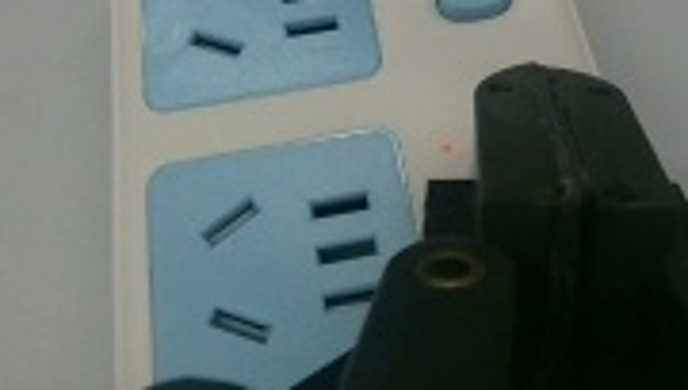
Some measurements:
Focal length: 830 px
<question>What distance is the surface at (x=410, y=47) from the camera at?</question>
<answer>About 123 mm</answer>
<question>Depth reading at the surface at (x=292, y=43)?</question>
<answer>About 125 mm</answer>
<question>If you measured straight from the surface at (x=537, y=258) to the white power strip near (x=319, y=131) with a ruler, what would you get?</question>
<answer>About 49 mm</answer>
